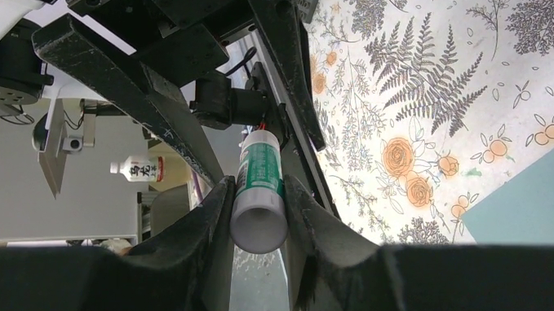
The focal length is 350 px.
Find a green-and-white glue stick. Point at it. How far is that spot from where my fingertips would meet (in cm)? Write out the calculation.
Where the fingertips would meet: pixel (260, 180), depth ≈ 14.9 cm
Green-and-white glue stick: pixel (259, 190), depth ≈ 12.1 cm
Forward = object depth - fingertip depth = 12.1 - 14.9 = -2.8 cm
Right of the fingertips ≈ 0.0 cm
Down from the fingertips ≈ 0.0 cm
Total distance = √(forward² + right² + down²) = √((-2.8)² + 0.0² + 0.0²) = 2.8 cm
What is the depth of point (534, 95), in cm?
24.3
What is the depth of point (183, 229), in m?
0.086
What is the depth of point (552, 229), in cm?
22.7
